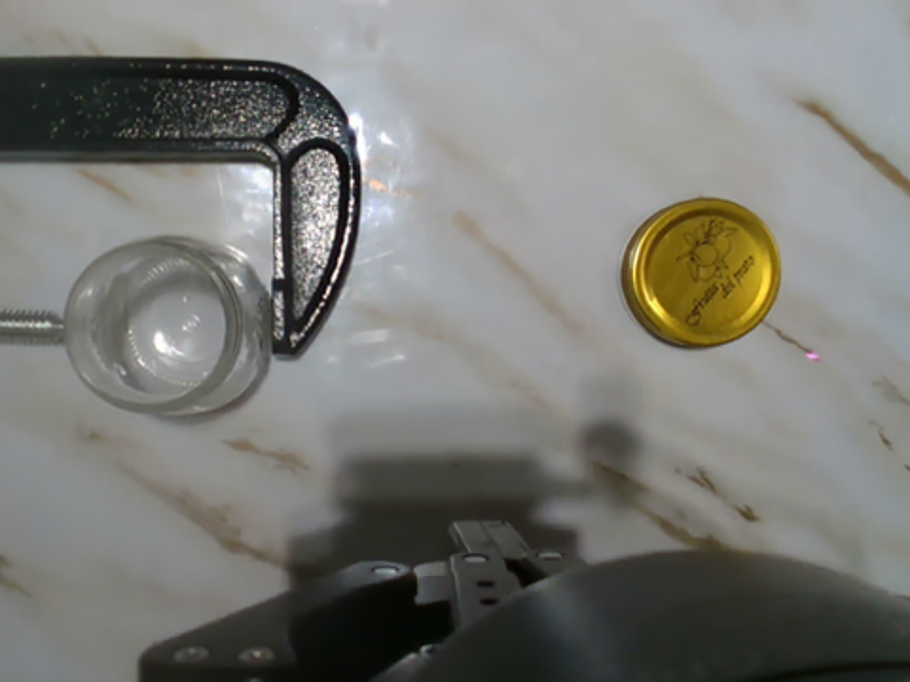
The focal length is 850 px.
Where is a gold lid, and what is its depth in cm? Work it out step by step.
Location: (702, 262)
Edges: (622, 272), (780, 272)
Size in the image = 780 - 622 = 158 px
Actual size: about 7.3 cm
Distance from the camera = focal length * actual size / size in the image = 850 * 7.3 / 158 = 39.3 cm
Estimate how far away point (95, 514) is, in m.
0.430
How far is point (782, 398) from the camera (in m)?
0.426
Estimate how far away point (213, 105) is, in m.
0.407
